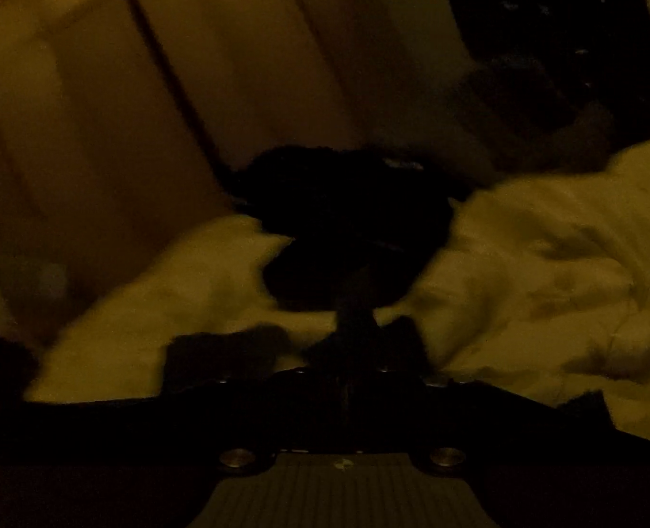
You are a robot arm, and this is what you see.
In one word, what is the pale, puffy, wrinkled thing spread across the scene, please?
Blanket
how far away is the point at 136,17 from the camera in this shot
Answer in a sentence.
Along the camera's viewing axis, the point at 136,17 is 110 cm out.
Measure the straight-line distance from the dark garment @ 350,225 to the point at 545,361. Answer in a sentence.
The 3D distance between the dark garment @ 350,225 and the point at 545,361 comes to 30 cm.
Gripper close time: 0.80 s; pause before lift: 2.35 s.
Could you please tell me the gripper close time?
0.80 s
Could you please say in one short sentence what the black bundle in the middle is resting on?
The black bundle is resting on pale, rumpled fabric.
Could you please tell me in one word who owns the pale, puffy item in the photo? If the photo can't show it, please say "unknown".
Unknown
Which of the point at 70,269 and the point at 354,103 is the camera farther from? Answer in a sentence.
In terms of distance to the camera, between the point at 70,269 and the point at 354,103 the larger belongs to the point at 354,103.
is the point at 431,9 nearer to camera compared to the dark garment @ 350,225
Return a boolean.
False
